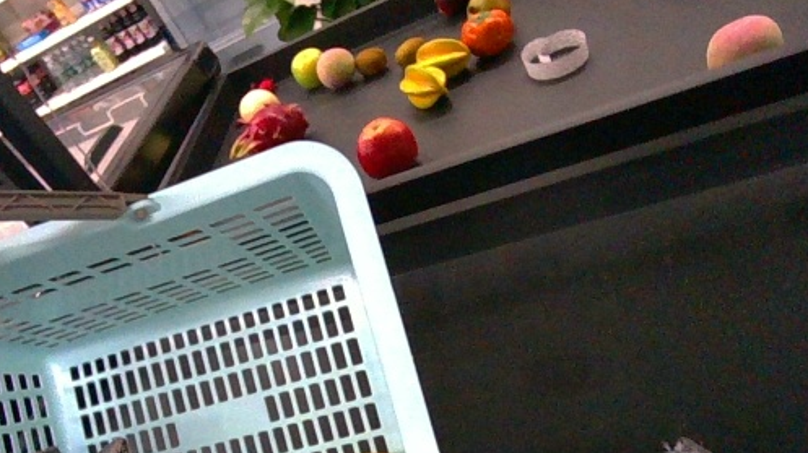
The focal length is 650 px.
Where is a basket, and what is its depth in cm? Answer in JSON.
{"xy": [218, 327], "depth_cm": 58.1}
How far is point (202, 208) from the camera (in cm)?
38.7
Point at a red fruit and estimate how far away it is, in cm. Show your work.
Location: (387, 146)
Edge pixels: (358, 155), (414, 136)
Size in the image = sqrt((414 - 358)^2 + (155 - 136)^2) = 59 px
Real size: about 8.8 cm
Depth = focal length * real size / size in the image = 650 * 8.8 / 59 = 96.9 cm
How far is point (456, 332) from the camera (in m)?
0.725
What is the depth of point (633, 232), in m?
0.705
